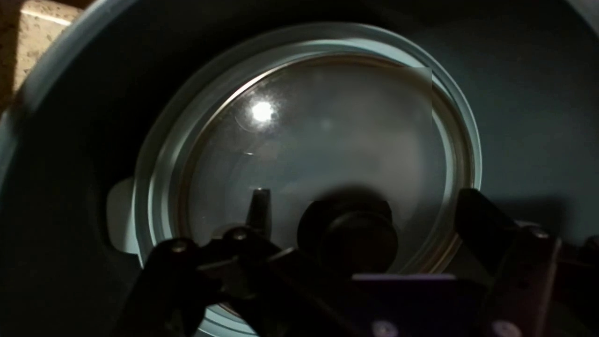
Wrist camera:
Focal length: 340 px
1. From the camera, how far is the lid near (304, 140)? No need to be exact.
roughly 188 millimeters
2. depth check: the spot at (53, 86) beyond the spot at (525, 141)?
no
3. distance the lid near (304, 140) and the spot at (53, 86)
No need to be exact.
roughly 113 millimeters
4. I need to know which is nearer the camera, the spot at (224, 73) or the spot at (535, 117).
the spot at (224, 73)
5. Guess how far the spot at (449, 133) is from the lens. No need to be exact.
roughly 209 millimeters
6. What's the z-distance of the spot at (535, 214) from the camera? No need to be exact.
roughly 218 millimeters
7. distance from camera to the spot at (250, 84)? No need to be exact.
roughly 175 millimeters
